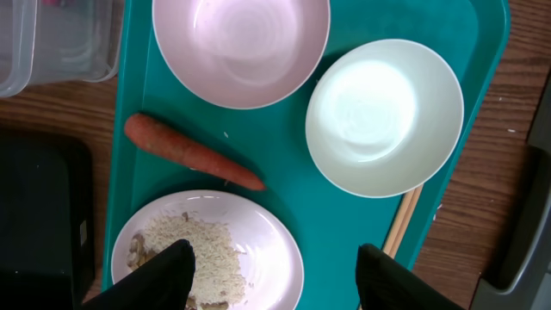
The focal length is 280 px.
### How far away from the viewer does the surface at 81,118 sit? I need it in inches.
Roughly 9.9 inches from the viewpoint.

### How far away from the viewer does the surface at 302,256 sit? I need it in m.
Somewhere near 0.293 metres.

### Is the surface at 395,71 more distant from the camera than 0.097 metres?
yes

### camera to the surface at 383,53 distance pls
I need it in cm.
Close to 21.0 centimetres.

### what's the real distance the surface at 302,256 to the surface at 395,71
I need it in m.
~0.199 metres

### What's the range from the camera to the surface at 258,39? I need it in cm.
23.2 centimetres or so.

